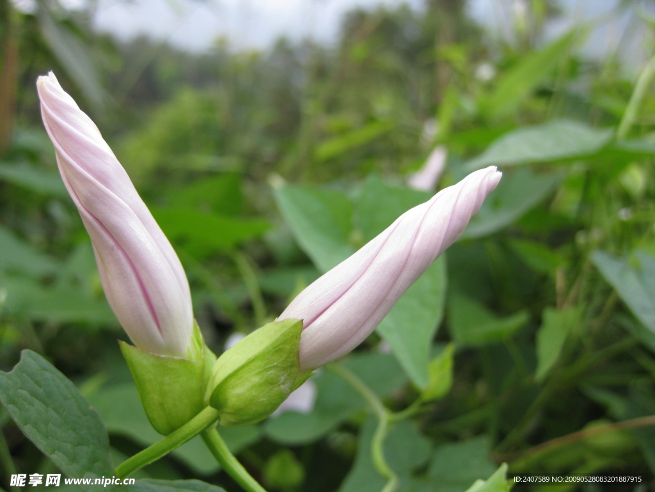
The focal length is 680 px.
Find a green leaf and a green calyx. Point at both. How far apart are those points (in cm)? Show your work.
Green leaf: at (544, 144), depth ≈ 13.5 cm
Green calyx: at (171, 383), depth ≈ 8.2 cm
Offset across the image ≈ 7.1 cm
Depth offset = 13.5 - 8.2 = 5.3 cm
Total distance = sqrt(offset across the image^2 + depth offset^2) = sqrt(7.1^2 + 5.3^2) = 8.9 cm
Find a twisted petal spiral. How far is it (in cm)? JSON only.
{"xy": [119, 229], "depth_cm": 7.8}
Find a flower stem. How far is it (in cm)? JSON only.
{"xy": [168, 442], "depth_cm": 8.1}
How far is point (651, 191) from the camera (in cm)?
17.6
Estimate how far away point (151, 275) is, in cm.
8.0
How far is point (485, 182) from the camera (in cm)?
7.7
